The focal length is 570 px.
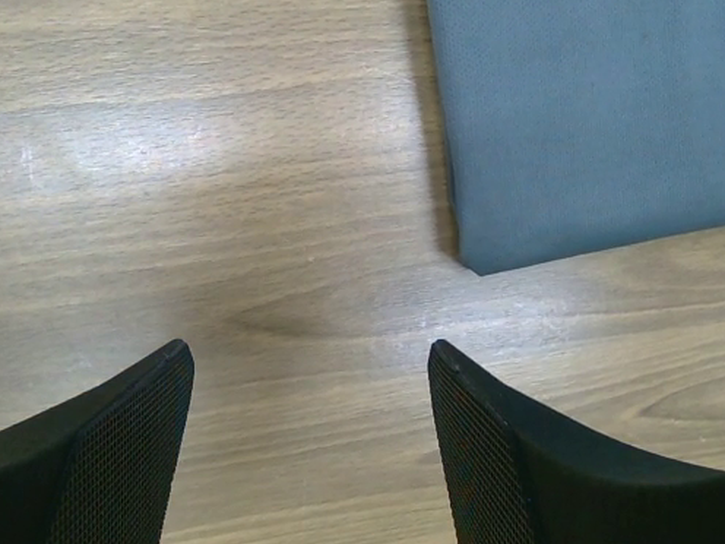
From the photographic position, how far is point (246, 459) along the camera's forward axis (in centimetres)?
21.6

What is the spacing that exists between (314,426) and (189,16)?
0.503 ft

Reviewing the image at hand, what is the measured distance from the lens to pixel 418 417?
0.228 metres

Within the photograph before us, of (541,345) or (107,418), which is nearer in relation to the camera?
(107,418)

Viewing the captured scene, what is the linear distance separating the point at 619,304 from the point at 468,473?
0.512 feet

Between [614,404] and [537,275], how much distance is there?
68 mm

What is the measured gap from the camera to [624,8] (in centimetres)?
21.8

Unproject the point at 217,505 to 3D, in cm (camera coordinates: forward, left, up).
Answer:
(21.7, 5.6, -9.0)

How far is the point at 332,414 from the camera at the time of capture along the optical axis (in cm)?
22.0

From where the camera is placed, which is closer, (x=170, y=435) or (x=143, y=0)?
(x=170, y=435)

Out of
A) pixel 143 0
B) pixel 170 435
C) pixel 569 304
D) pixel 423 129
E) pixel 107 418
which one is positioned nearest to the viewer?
pixel 107 418

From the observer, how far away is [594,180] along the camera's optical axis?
0.733 ft

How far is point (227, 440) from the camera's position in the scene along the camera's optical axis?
0.213m

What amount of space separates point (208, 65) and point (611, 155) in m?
0.153

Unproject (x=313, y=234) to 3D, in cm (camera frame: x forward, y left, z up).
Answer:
(20.8, 1.8, 1.3)

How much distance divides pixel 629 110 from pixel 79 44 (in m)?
0.199

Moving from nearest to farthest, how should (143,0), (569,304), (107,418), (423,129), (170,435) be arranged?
(107,418) < (170,435) < (143,0) < (423,129) < (569,304)

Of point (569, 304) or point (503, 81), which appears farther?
point (569, 304)

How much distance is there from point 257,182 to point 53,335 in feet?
0.296

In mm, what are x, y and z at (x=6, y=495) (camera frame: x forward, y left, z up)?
(63, 41, -26)

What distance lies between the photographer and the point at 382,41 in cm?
20.3

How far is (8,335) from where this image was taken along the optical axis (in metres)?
0.192

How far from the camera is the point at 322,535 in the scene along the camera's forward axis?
228mm
